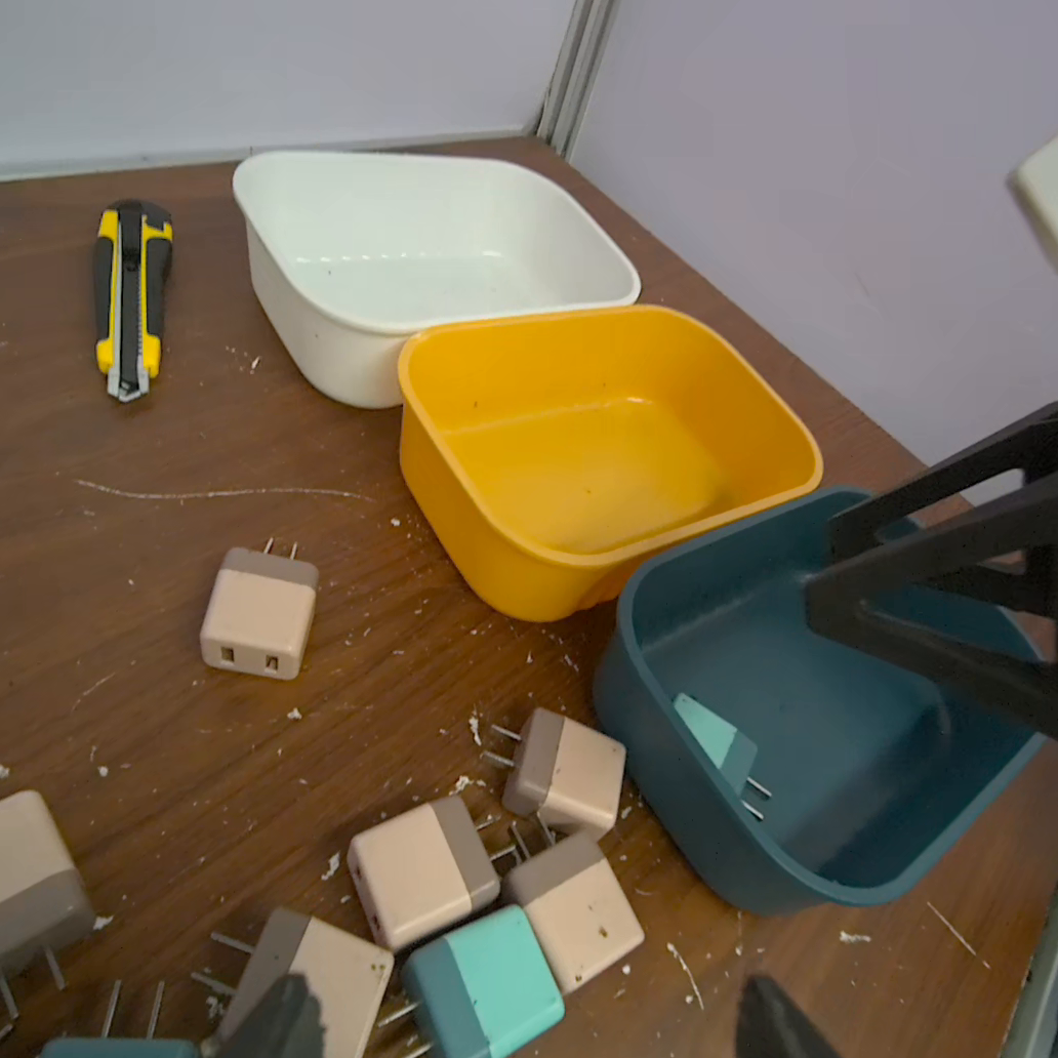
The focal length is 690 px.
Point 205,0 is four inches above the tabletop.
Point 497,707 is zero inches above the tabletop.
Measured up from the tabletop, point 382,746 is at zero inches.
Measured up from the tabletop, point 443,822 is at one inch.
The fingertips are seven inches off the tabletop.
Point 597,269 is two inches above the tabletop.
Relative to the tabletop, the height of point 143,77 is two inches.
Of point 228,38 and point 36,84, point 228,38 is higher.
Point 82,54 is two inches above the tabletop.
